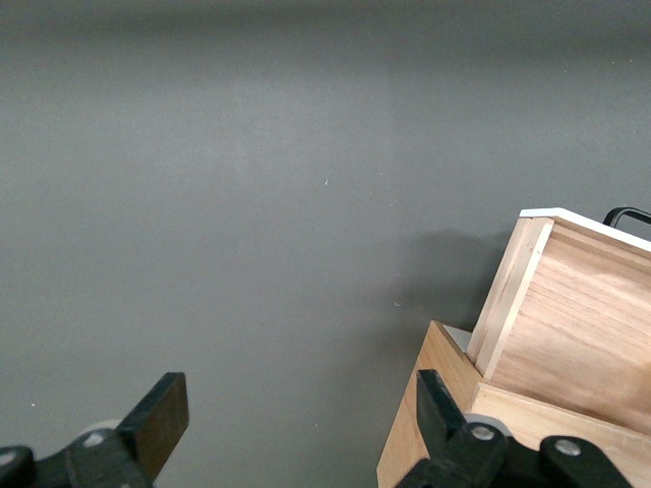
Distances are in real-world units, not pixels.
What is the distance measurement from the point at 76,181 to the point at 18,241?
0.439 ft

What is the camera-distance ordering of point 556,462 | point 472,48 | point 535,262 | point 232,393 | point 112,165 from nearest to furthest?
point 556,462, point 535,262, point 472,48, point 112,165, point 232,393

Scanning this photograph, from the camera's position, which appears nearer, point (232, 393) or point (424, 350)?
point (424, 350)

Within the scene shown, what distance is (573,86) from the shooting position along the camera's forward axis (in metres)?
0.531

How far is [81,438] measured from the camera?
0.104 m

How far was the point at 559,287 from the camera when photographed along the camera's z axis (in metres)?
0.454

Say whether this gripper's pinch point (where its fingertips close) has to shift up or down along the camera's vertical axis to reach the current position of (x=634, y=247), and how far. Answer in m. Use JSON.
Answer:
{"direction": "up", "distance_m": 0.063}

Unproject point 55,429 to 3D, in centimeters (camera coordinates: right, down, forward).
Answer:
(-44.3, 29.4, 63.4)

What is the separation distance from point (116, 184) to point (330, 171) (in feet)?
1.030

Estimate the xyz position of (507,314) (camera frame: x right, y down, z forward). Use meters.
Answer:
(0.185, 0.069, 0.408)

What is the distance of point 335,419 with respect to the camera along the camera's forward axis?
61.1cm

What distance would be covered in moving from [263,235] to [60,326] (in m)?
0.355

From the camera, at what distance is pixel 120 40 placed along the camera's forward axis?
54.7 cm

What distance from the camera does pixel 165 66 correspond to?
0.549 m

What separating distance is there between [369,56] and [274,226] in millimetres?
270

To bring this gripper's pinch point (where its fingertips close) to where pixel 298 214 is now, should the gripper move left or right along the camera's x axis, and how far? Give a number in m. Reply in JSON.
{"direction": "left", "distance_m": 0.033}

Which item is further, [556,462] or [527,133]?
[527,133]

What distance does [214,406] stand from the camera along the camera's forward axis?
616mm

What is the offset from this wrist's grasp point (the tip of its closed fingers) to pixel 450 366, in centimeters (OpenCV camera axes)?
(15.3, 7.7, 29.9)

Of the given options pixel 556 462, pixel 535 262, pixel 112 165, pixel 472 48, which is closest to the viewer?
pixel 556 462

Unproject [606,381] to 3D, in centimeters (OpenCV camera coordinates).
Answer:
(33.0, 15.8, 46.3)

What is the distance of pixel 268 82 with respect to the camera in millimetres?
547

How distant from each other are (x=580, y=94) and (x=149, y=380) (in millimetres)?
756

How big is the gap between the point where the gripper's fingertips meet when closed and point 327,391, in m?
0.468

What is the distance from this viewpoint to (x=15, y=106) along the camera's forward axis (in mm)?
565

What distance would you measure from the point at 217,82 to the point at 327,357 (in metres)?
0.429

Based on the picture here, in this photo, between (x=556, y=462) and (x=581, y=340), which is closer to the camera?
(x=556, y=462)
